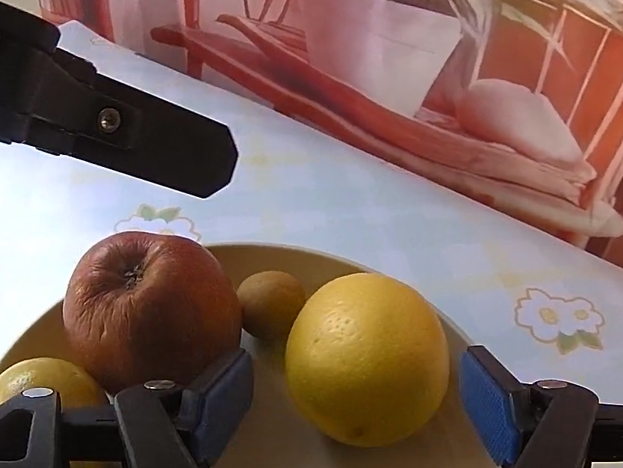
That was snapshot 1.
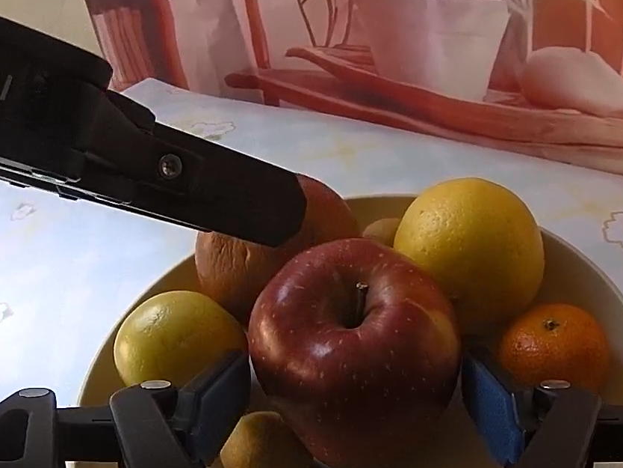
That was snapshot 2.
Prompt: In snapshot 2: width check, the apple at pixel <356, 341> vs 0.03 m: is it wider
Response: yes

